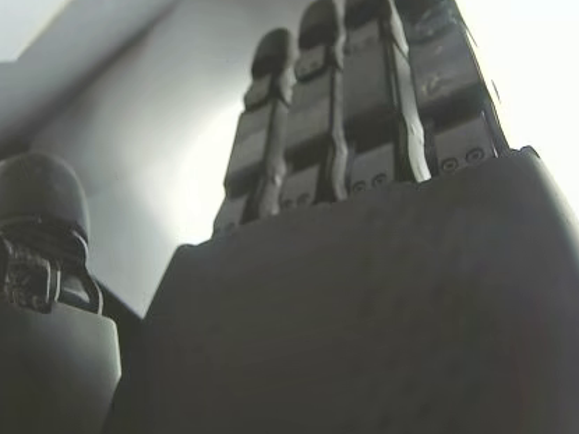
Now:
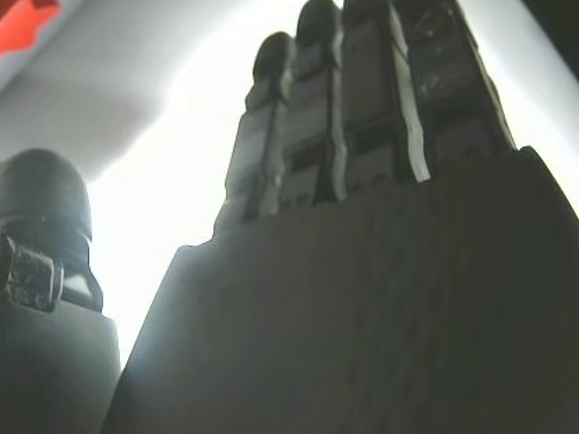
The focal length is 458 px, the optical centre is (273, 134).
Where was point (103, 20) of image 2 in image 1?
out of view
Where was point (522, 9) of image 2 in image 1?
out of view
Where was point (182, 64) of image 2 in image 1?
out of view
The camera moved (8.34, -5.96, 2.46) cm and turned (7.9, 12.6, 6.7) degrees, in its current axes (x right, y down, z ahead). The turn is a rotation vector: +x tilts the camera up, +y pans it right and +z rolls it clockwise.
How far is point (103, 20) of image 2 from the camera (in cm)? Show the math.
Match in image 1: out of view, so can't triangulate
Estimated depth ~ 32.7 cm
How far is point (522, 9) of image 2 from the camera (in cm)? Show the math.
Match in image 1: out of view, so can't triangulate
Estimated depth ~ 31.0 cm
